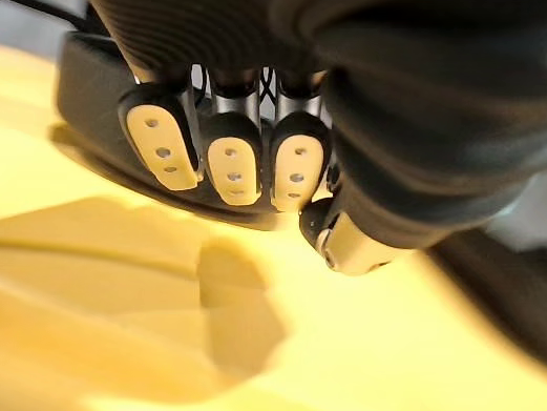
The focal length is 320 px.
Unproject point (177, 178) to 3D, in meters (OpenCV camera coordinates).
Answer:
(-0.036, -0.010, 0.119)

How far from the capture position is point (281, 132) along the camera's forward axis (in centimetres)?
9.7

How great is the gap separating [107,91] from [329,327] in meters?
0.150

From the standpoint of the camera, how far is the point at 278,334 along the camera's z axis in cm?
10.4

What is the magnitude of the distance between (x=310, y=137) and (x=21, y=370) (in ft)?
0.296

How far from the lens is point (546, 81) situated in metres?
0.041

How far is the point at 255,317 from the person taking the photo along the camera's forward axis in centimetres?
10.6

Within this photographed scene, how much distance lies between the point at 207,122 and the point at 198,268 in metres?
0.053

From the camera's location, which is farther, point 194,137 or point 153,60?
point 194,137

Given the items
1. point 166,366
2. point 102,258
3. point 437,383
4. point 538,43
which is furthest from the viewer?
point 437,383

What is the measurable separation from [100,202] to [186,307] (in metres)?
0.063

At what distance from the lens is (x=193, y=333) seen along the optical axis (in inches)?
3.46

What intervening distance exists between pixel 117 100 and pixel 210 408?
143 mm

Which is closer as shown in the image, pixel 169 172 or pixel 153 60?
pixel 153 60

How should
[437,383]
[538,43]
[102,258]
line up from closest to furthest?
[538,43]
[102,258]
[437,383]

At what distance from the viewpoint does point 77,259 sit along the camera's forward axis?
0.306ft

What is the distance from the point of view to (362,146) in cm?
6.1

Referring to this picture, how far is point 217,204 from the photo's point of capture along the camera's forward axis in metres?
0.166

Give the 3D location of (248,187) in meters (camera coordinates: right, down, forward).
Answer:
(-0.009, -0.007, 0.118)

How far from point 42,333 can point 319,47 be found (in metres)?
0.086

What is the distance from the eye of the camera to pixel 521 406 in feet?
0.459

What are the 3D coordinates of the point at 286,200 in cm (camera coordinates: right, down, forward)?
(0.5, -0.2, 11.7)
